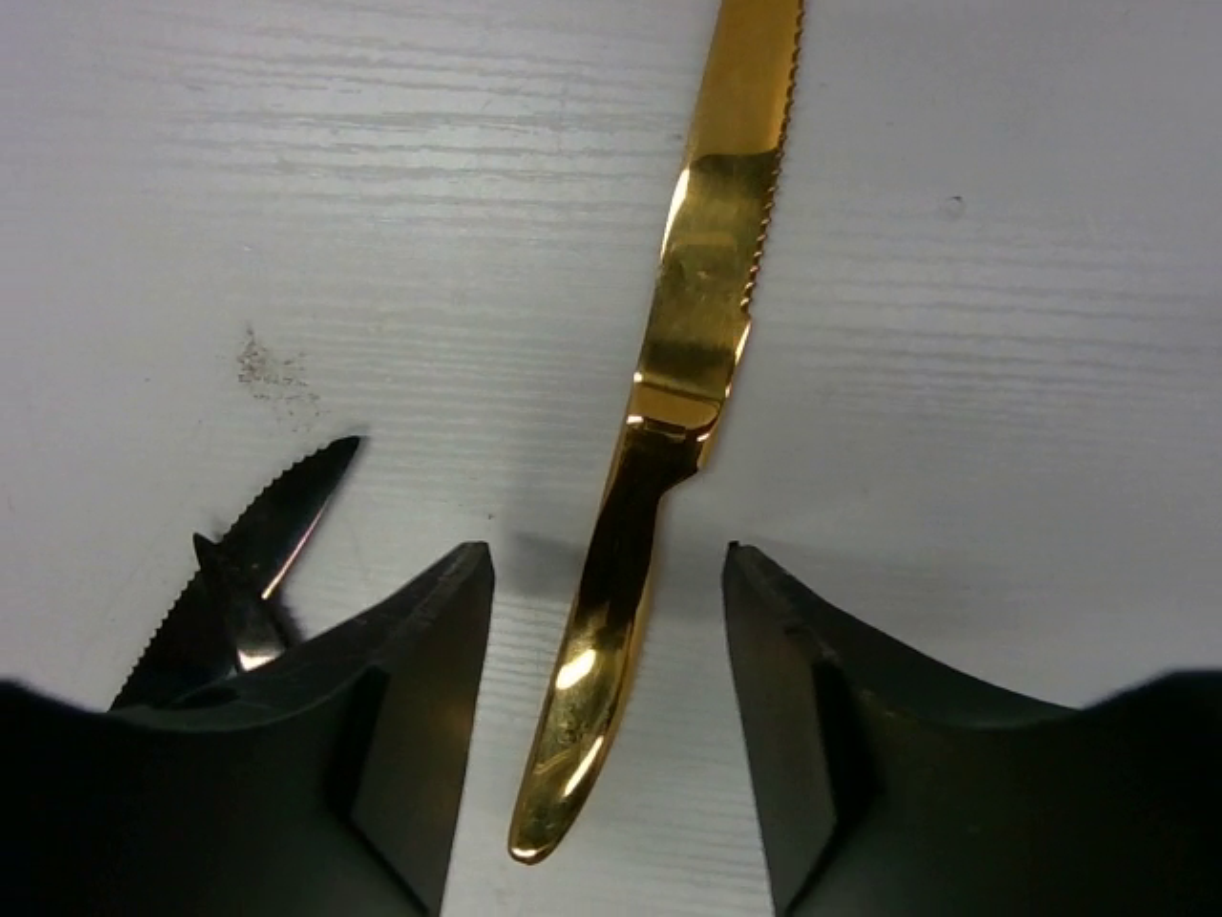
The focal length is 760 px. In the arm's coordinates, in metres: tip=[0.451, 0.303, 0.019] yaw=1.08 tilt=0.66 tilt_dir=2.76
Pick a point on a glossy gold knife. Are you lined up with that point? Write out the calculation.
Glossy gold knife: pixel (697, 325)
Going straight down, the gripper lands at: (607, 550)
Error right in the image ≈ 0.018 m
Error up in the image ≈ 0.045 m
Image right, in the arm's axes = (cos(yaw), sin(yaw)) = (cos(1.08), sin(1.08)) = (0.471, 0.882)
Image up, in the arm's axes = (-sin(yaw), cos(yaw)) = (-0.882, 0.471)
Move = error right × image right + error up × image up = 0.018 × (0.471, 0.882) + 0.045 × (-0.882, 0.471) = (-0.031, 0.037) m
Goal = tip + move = (0.451, 0.303) + (-0.031, 0.037) = (0.420, 0.340) m
Distance to move = √((-0.031)² + 0.037²) = 0.048 m
Lined up (within 0.02 m)? 0.048 ≥ 0.02, so no
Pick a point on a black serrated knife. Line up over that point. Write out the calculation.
Black serrated knife: pixel (226, 612)
Going straight down, the gripper lands at: (607, 550)
Error right in the image ≈ -0.085 m
Error up in the image ≈ -0.016 m
Image right, in the arm's axes = (cos(yaw), sin(yaw)) = (cos(1.08), sin(1.08)) = (0.471, 0.882)
Image up, in the arm's axes = (-sin(yaw), cos(yaw)) = (-0.882, 0.471)
Move = error right × image right + error up × image up = -0.085 × (0.471, 0.882) + (-0.016) × (-0.882, 0.471) = (-0.026, -0.083) m
Goal = tip + move = (0.451, 0.303) + (-0.026, -0.083) = (0.425, 0.220) m
Distance to move = √((-0.026)² + (-0.083)²) = 0.087 m
Lined up already (within 0.02 m)? 0.087 ≥ 0.02, so no
